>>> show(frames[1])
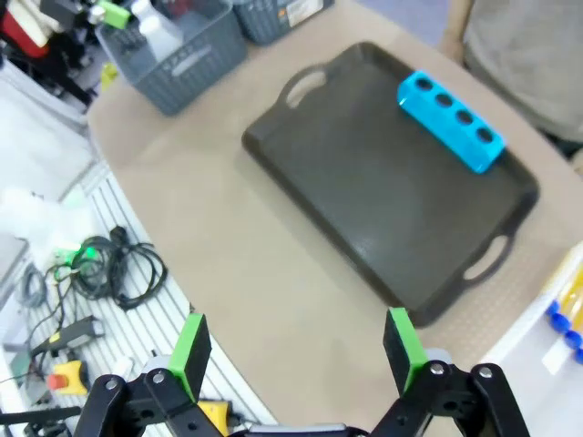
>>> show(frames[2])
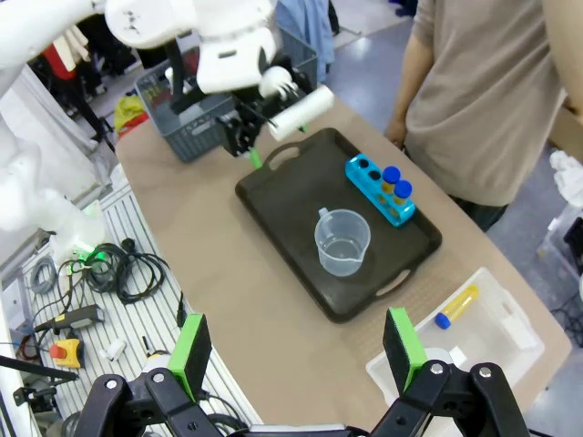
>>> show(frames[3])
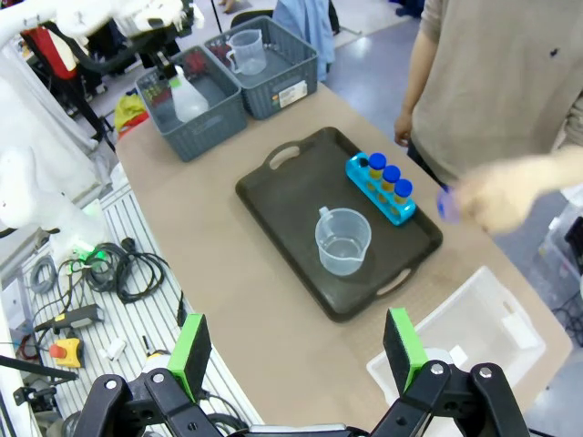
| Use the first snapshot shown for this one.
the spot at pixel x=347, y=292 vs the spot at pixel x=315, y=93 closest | the spot at pixel x=347, y=292 |
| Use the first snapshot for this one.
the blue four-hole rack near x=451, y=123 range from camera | 0.407 m |
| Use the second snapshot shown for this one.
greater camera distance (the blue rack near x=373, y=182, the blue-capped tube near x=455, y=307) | the blue rack |
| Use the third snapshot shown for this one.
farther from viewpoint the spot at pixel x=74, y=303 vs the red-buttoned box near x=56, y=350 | the spot at pixel x=74, y=303 |
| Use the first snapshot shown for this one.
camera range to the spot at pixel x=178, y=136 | 0.571 m |
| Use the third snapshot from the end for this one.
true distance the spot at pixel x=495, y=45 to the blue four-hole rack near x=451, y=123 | 0.230 m |
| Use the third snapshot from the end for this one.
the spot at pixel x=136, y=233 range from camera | 0.693 m |
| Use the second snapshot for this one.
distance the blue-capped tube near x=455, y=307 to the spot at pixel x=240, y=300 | 0.420 m |
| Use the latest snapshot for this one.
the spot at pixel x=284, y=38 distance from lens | 0.876 m |
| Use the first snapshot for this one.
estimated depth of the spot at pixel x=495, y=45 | 0.448 m |
